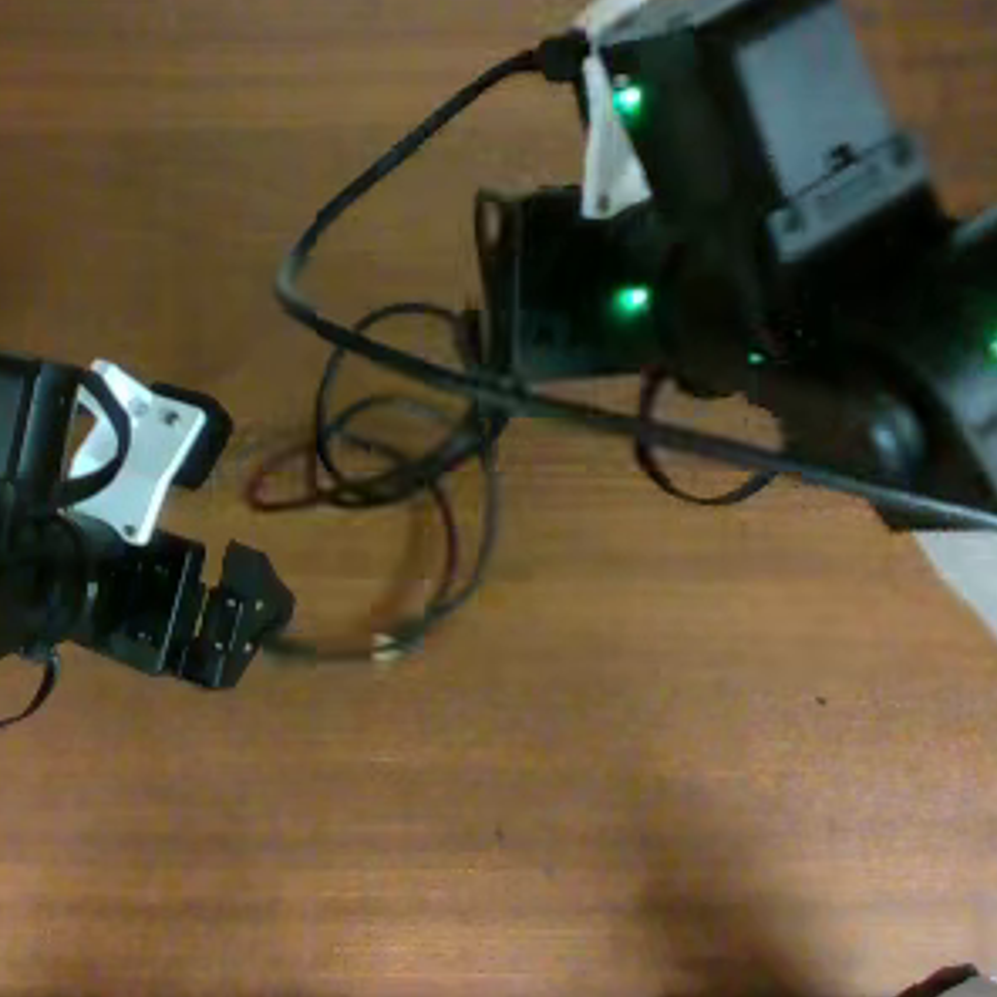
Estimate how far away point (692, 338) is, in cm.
46.9
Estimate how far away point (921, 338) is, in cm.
36.7
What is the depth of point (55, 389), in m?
0.632
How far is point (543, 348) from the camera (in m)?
0.529
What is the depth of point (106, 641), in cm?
71.2
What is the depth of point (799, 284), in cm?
41.4
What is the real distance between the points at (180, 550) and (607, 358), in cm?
24.4
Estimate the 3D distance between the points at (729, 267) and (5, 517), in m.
0.299
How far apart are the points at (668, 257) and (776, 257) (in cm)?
7.6
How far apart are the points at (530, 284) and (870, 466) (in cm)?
16.8
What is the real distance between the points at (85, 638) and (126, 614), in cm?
2.1
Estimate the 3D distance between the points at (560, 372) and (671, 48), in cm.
14.7
